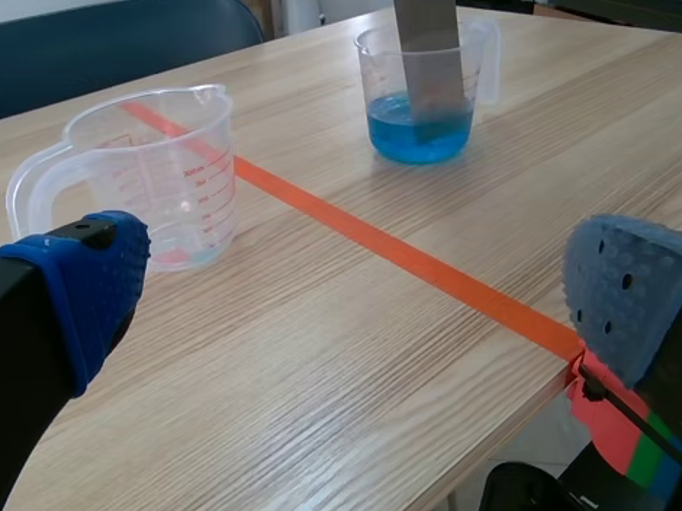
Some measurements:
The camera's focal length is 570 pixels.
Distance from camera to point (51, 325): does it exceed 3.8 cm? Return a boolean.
true
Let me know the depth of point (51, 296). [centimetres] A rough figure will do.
approx. 9 cm
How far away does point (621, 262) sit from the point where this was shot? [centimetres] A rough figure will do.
approx. 10 cm
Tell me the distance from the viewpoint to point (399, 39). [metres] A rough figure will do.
approx. 0.42 m
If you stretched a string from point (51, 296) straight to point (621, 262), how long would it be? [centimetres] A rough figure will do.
approx. 9 cm
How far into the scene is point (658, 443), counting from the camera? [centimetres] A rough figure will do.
approx. 22 cm
